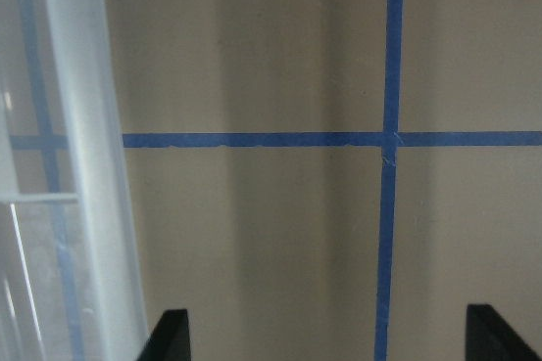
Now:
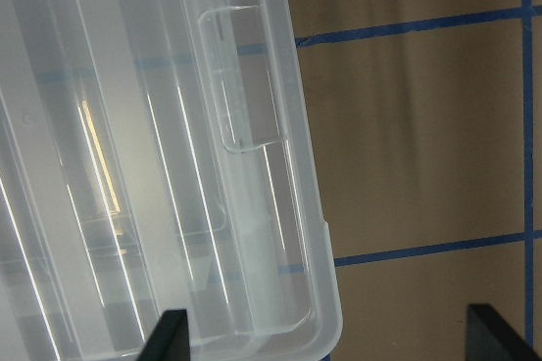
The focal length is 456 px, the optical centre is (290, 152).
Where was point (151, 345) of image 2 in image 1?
on the gripper
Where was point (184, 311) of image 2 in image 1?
on the gripper
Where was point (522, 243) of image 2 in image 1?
out of view
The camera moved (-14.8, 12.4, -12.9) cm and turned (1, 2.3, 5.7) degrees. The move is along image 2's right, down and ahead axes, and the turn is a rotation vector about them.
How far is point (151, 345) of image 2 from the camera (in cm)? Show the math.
In image 1: it moves with the camera, so can't triangulate
Estimated depth ≈ 12.2 cm
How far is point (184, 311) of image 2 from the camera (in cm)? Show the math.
In image 1: it moves with the camera, so can't triangulate
Estimated depth ≈ 14.6 cm
